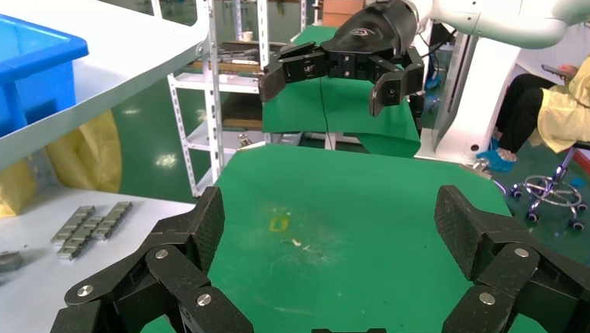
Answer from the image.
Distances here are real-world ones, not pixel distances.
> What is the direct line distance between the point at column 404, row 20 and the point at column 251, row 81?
The distance from the point at column 404, row 20 to the point at column 251, row 81 is 113.2 cm.
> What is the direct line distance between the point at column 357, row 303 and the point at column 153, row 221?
The distance from the point at column 357, row 303 to the point at column 153, row 221 is 45.9 cm.
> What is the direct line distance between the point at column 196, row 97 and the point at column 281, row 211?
The distance from the point at column 196, row 97 to the point at column 281, row 211 is 243.0 cm.
